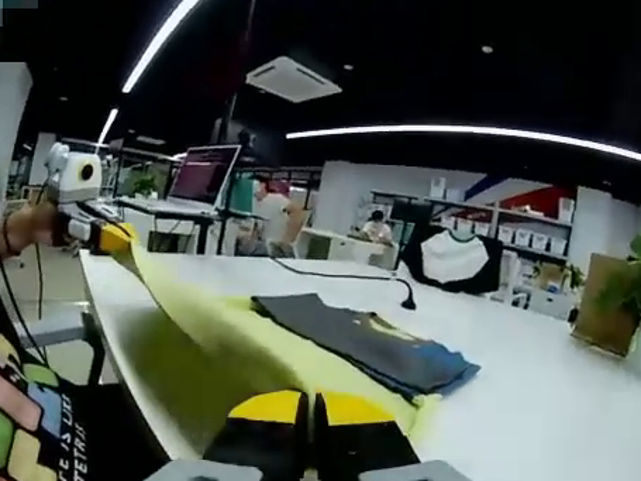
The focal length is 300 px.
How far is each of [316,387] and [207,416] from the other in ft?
0.402

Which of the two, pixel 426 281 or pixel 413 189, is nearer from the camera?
pixel 426 281

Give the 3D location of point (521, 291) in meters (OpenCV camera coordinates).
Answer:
(1.942, 0.459, 2.357)

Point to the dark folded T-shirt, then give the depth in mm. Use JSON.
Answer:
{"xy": [365, 339], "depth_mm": 397}

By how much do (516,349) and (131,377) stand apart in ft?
1.992

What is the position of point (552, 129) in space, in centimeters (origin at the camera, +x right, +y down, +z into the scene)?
(298.5, -147.5, 275.4)

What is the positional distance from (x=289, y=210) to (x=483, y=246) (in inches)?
75.39

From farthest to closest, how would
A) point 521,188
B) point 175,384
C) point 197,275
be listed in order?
1. point 521,188
2. point 197,275
3. point 175,384

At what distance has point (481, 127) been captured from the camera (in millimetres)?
3296

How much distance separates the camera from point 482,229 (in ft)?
15.391

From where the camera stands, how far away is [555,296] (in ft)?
6.905

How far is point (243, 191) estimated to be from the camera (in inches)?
84.94

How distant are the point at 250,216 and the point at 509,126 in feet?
11.565

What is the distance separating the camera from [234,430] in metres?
0.071

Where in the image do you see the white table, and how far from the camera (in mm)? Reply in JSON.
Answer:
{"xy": [541, 412], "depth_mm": 227}

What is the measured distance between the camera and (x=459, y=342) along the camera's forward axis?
46.8 cm

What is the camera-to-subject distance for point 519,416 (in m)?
0.224

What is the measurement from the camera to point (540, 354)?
16.89 inches

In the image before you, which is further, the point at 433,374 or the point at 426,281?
the point at 426,281
